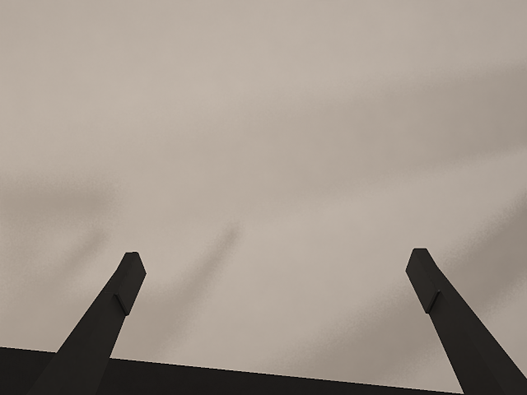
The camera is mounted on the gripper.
(1) Does the spot at (119,235) lie on the left-hand or right-hand side of the gripper? Reply in plain English.
Solution: The answer is left.
(2) how far do I still have to push forward to be even with the spot at (119,235)
(Unit: centimetres) Round it. Reply in plain English.
Solution: Something like 13 cm.
(3) Still short of the spot at (170,309) after the jaws advance 20 cm straight ahead? True or false?
Solution: False.
(4) does the gripper's pointing line pass within 5 cm of the spot at (334,8)
True or false?
Solution: False.
(5) Does the end effector need a leftward or rightward shift to align with the spot at (170,309)? Reply in plain English.
Solution: Left, I think.
(6) From the tips of the fingers, how far forward along the approach axis is the spot at (334,8) (centimetres)? Round it. Reply in plain English.
Solution: Roughly 19 cm ahead of the tips.
